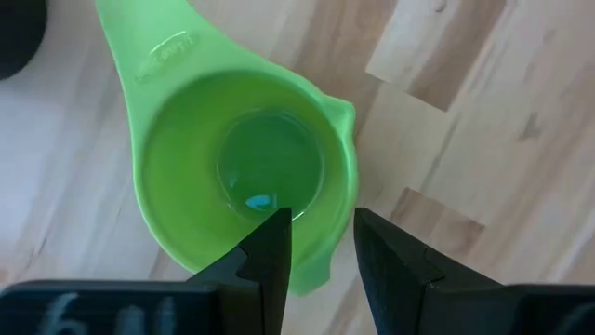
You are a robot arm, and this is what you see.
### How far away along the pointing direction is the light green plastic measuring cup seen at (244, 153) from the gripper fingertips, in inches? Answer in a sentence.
Ignoring sideways offset, the light green plastic measuring cup seen at (244, 153) is ahead of the fingertips along the gripper's axis by 1.7 inches.

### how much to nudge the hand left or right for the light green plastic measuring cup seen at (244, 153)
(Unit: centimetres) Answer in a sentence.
The sideways correction needed to align the end effector with the light green plastic measuring cup seen at (244, 153) is 3.6 centimetres to the left.

